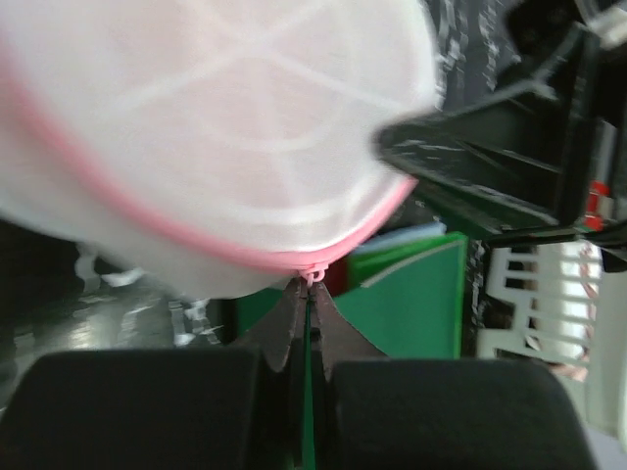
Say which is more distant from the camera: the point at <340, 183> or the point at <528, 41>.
The point at <528, 41>.

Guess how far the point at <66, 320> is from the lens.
Approx. 17.8cm.

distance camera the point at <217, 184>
Approx. 12.7cm.

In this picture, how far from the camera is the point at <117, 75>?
Approx. 11.3cm.

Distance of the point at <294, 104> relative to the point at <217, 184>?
Approx. 4.4cm.

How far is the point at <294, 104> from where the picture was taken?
Approx. 14.3cm.

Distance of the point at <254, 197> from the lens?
Approx. 13.3cm.

